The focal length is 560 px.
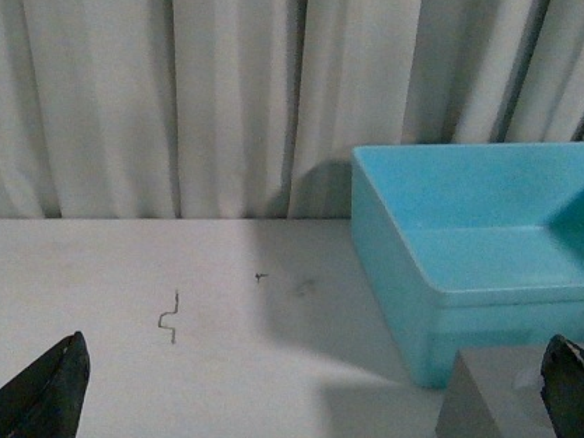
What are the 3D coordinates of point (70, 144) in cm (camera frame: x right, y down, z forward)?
(-22.9, -7.7, 56.4)

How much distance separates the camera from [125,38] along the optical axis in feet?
1.679

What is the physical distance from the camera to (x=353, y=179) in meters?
0.568

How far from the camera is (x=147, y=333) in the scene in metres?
0.469

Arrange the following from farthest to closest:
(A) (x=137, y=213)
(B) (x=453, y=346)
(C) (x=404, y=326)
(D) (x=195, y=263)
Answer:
1. (A) (x=137, y=213)
2. (D) (x=195, y=263)
3. (C) (x=404, y=326)
4. (B) (x=453, y=346)

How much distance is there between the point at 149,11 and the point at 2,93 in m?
0.169

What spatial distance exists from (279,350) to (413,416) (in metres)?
0.117

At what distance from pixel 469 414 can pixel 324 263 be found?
0.250m

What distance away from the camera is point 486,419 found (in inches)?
12.66

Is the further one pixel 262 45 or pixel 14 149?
pixel 14 149

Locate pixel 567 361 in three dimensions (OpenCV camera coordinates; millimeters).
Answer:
(46, 24, 96)

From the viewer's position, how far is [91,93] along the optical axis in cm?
53.2

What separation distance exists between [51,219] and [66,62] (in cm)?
19.0

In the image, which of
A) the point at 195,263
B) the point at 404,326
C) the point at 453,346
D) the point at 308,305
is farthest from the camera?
the point at 195,263

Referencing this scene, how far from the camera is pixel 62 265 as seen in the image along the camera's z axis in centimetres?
54.3

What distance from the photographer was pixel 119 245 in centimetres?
57.9

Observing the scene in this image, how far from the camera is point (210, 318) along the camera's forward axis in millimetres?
491

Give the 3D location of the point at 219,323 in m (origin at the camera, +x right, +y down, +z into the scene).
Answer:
(-0.064, 0.092, 0.487)

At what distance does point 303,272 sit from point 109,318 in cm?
19.0

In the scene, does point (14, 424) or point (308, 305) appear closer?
point (14, 424)

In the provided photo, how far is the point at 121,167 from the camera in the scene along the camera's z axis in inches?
23.09

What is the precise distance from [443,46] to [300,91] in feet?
0.486

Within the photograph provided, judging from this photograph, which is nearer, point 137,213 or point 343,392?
point 343,392
